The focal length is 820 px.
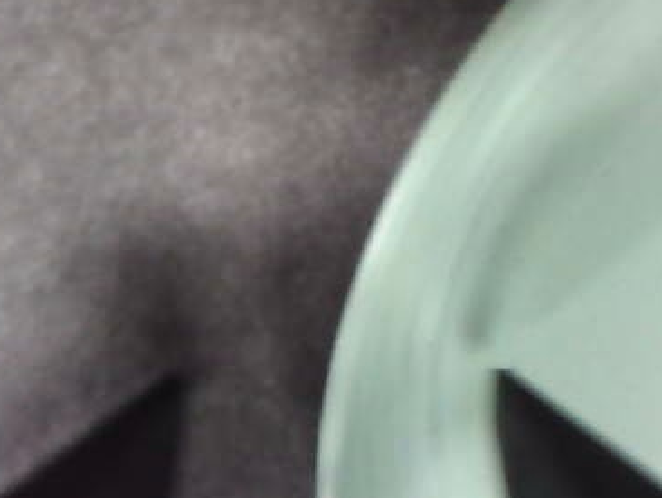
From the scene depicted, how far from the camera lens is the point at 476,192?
0.118 m

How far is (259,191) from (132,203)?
0.018 m

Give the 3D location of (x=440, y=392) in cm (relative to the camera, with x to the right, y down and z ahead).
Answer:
(1.7, 2.3, 13.0)

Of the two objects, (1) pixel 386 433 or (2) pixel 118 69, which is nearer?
(2) pixel 118 69

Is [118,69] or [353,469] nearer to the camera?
[118,69]

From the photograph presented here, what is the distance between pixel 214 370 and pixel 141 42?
50 millimetres

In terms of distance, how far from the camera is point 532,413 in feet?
0.364

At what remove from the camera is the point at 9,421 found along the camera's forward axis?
0.121m

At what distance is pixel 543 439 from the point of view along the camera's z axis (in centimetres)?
10.3

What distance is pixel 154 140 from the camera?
112mm

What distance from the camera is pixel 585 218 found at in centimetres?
12.6

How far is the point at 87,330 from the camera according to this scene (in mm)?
119

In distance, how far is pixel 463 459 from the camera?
13.6 cm

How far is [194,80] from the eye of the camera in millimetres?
110

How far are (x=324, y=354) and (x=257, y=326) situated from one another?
1.2cm

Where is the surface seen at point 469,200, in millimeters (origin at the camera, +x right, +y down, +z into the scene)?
(20, -7, 118)

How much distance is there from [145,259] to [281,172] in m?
0.023

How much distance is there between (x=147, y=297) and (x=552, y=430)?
0.059 metres

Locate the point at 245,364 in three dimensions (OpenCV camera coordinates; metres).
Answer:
(-0.013, 0.018, 0.127)
